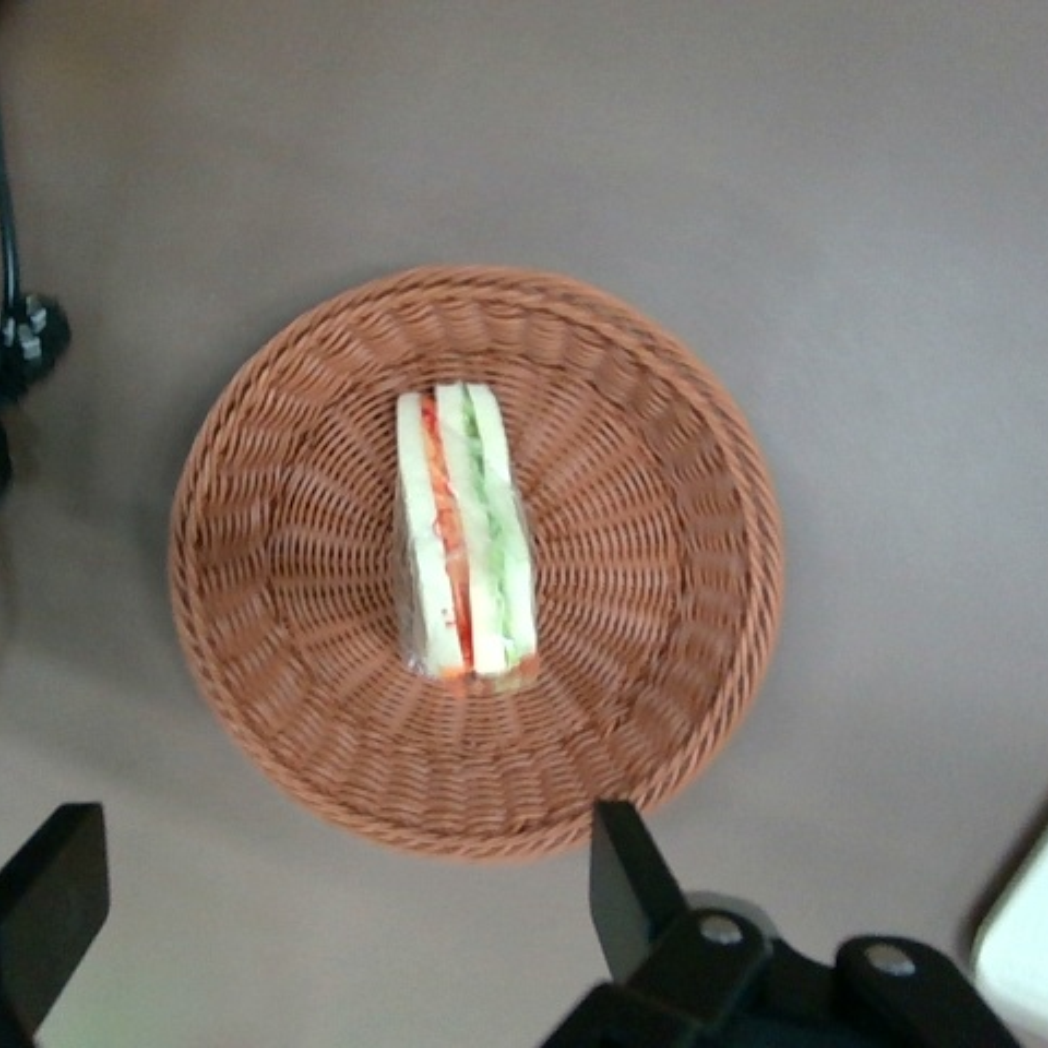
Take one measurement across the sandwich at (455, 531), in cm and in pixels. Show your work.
Actual size: about 5.3 cm
Edge pixels: (403, 534), (525, 528)
Size in pixels = sqrt((525 - 403)^2 + (534 - 528)^2) = 122 px
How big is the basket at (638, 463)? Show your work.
Actual size: about 28.9 cm
Edge pixels: (171, 563), (780, 563)
Size in pixels = 780 - 171 = 609 px
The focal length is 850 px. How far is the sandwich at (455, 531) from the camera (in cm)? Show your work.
Depth = focal length * actual size / size in pixels = 850 * 5.3 / 122 = 36.9 cm
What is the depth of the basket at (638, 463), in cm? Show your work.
Depth = focal length * actual size / size in pixels = 850 * 28.9 / 609 = 40.3 cm
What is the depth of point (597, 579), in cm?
43.8
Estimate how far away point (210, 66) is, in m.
0.41
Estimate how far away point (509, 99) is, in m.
0.41
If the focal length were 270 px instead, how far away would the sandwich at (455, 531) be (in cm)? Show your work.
Depth = focal length * actual size / size in pixels = 270 * 5.3 / 122 = 11.7 cm
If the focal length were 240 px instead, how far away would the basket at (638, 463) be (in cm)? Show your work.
Depth = focal length * actual size / size in pixels = 240 * 28.9 / 609 = 11.4 cm
